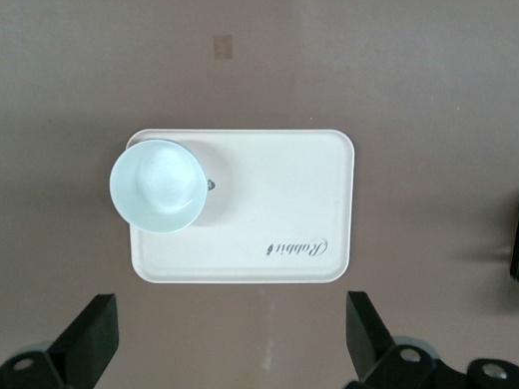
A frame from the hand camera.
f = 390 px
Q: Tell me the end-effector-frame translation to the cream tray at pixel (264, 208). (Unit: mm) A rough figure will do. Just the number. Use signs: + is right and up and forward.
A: (20, -47, 371)
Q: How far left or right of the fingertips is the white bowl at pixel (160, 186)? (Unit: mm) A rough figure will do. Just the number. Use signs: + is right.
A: -119
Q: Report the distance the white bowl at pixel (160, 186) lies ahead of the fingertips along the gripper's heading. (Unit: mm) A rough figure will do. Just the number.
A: 348
